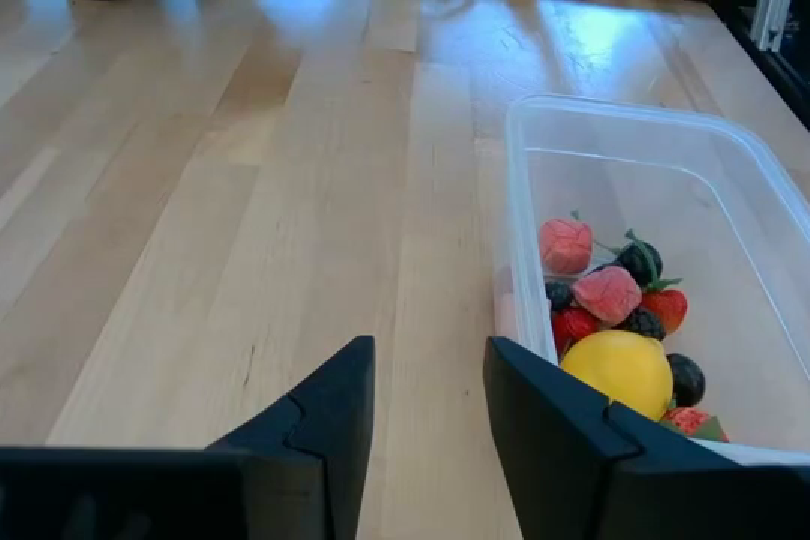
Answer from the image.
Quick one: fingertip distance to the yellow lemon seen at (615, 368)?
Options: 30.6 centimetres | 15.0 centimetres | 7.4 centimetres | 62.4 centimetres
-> 15.0 centimetres
